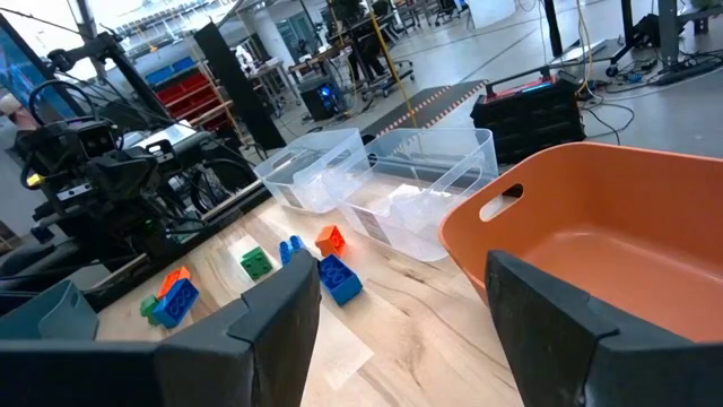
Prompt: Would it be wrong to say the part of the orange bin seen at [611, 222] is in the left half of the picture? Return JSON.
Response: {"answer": "yes"}

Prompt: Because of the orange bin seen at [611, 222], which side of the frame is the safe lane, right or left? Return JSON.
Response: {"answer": "left"}

